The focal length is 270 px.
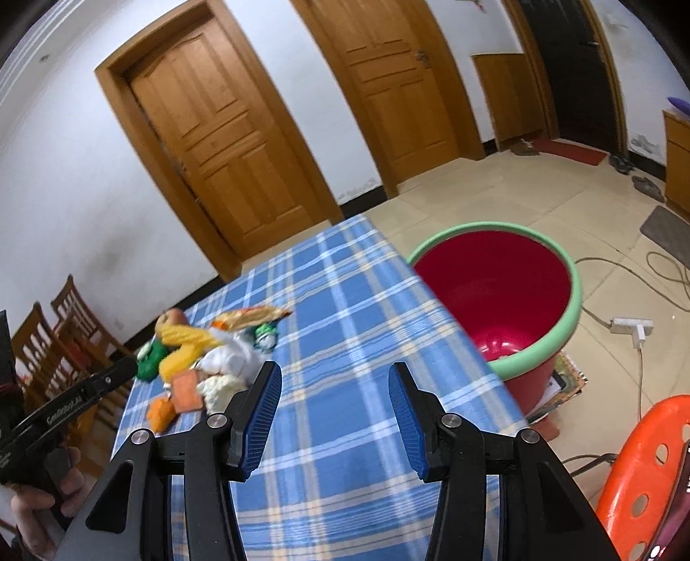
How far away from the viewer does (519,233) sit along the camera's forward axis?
0.321m

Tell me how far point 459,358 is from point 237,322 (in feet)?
0.830

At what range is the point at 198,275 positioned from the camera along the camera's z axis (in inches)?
71.25

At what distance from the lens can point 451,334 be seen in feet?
0.757

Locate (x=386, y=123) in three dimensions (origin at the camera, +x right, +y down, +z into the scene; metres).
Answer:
(0.317, -1.198, 1.827)

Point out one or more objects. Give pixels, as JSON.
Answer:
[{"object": "power strip", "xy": [631, 327]}, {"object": "orange plastic stool", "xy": [653, 459]}]

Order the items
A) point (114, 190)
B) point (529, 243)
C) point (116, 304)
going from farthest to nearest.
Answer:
point (116, 304) → point (114, 190) → point (529, 243)

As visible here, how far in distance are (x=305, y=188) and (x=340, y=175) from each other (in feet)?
1.031

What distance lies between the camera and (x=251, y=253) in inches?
83.04

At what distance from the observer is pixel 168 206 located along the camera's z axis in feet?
4.916

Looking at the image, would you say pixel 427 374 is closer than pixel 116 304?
Yes

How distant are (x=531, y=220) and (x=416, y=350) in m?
1.307

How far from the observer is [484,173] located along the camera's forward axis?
1.701 m

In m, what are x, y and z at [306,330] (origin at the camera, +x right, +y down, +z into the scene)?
(-0.046, 0.059, 0.318)

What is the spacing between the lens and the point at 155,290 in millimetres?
1749

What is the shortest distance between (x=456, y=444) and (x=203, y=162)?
2.133 m

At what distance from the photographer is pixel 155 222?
151.8 centimetres

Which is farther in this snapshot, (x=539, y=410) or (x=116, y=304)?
(x=116, y=304)
